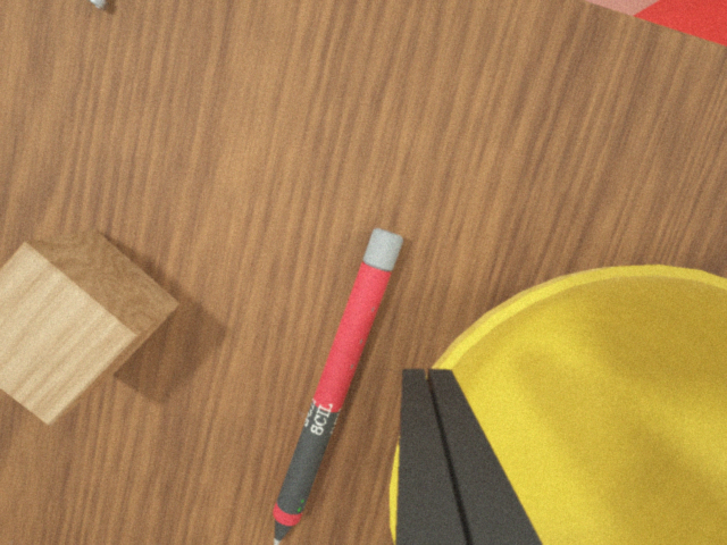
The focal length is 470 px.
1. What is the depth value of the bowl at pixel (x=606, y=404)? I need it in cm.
18.6 centimetres
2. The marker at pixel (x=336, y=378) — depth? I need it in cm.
17.1 centimetres
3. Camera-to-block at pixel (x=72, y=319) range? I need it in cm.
13.4 centimetres
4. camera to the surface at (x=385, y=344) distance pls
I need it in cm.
18.1 centimetres
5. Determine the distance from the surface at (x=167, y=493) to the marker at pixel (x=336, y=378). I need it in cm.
8.7 centimetres
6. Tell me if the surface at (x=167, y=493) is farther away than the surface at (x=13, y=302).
yes
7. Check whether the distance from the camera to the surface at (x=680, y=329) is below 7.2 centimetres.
no
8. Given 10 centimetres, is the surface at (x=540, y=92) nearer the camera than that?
no
